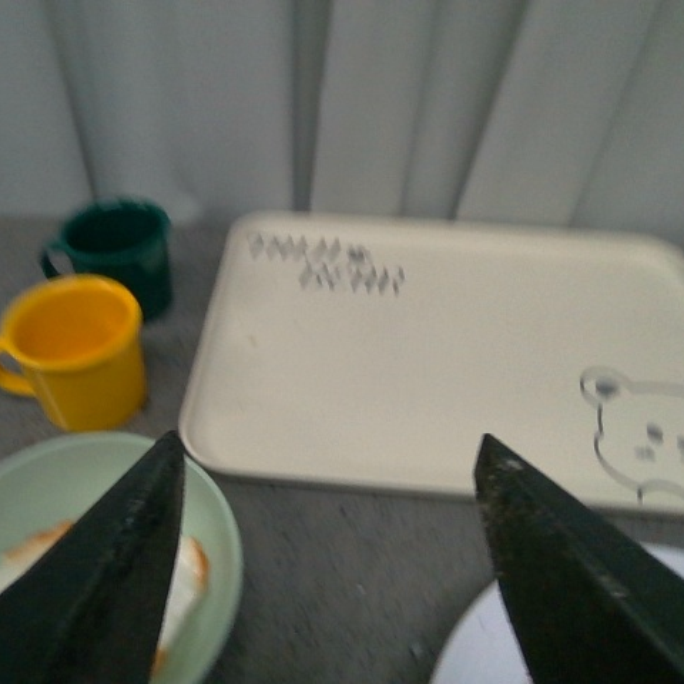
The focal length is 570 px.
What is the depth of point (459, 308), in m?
0.45
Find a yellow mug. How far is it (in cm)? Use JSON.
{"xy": [69, 331], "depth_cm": 35.6}
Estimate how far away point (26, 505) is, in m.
0.27
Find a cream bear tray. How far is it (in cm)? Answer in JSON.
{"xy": [366, 345], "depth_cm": 41.6}
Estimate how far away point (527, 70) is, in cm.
40.1
